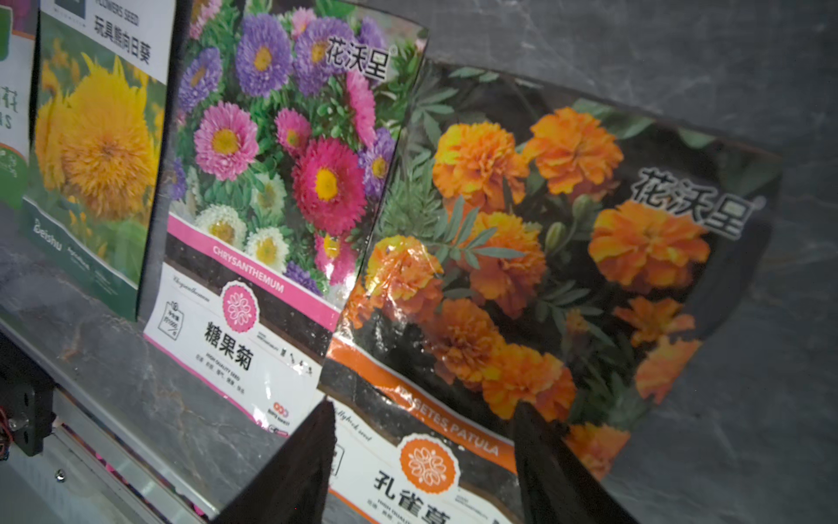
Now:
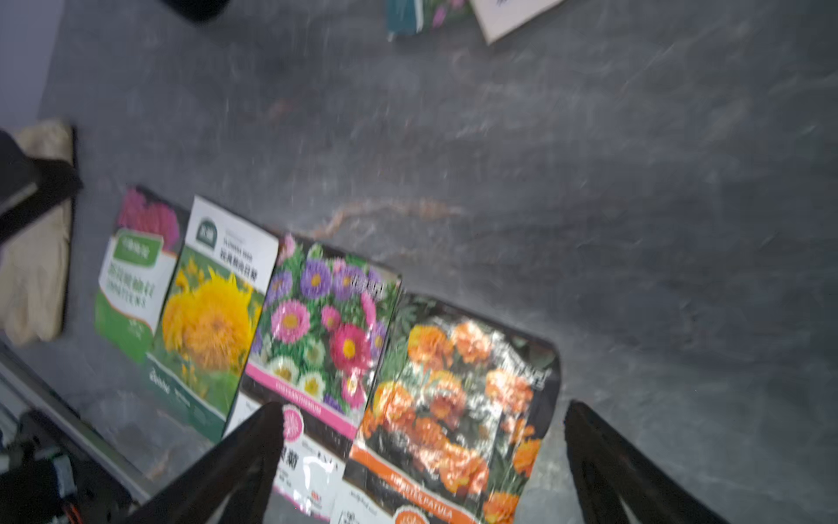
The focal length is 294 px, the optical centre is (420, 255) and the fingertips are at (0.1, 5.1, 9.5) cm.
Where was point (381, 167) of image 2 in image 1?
out of view
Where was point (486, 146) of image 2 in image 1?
out of view
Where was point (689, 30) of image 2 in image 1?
out of view
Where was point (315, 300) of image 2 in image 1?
[263, 99]
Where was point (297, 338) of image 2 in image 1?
[238, 172]
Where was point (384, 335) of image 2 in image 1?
[391, 153]
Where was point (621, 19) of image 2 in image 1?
out of view
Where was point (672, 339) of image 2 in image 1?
out of view
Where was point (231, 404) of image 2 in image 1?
[142, 267]
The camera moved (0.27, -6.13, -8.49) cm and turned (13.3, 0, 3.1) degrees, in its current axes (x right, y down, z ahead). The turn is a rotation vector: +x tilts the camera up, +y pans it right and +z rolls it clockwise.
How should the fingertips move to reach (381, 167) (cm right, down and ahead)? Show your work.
In image 1: out of view, so can't triangulate
Depth ≈ 21.5 cm
Right of the camera ≈ -2.8 cm
Down from the camera ≈ -6.0 cm
From the fingertips = (right, down, depth) - fingertips = (-2.8, -6.0, 21.5) - (0.1, 5.1, 9.5) = (-2.9, -11.1, 12.0) cm
Would the fingertips close on that exact spot? no
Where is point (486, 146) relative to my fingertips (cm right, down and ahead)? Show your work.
In image 1: out of view, so can't triangulate
Depth ≈ 19.1 cm
Right of the camera ≈ 4.3 cm
Down from the camera ≈ -6.6 cm
From the fingertips = (right, down, depth) - fingertips = (4.3, -6.6, 19.1) - (0.1, 5.1, 9.5) = (4.2, -11.7, 9.6) cm
Would the fingertips close on that exact spot? no
